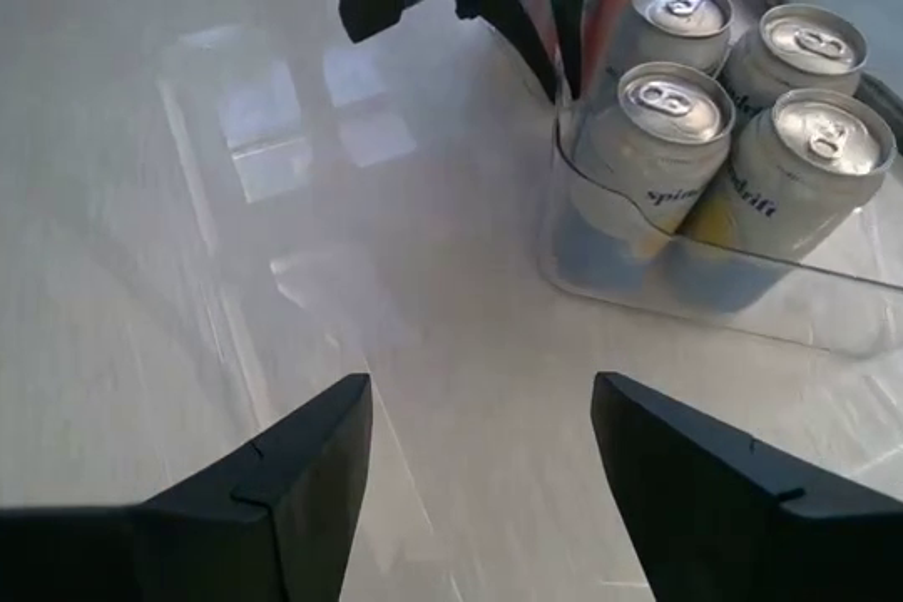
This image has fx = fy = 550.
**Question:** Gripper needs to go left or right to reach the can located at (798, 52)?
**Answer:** Right.

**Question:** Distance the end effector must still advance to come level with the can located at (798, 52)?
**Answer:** ~214 mm.

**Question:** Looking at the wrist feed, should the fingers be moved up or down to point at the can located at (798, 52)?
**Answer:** Up.

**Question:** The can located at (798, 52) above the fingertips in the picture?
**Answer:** Yes.

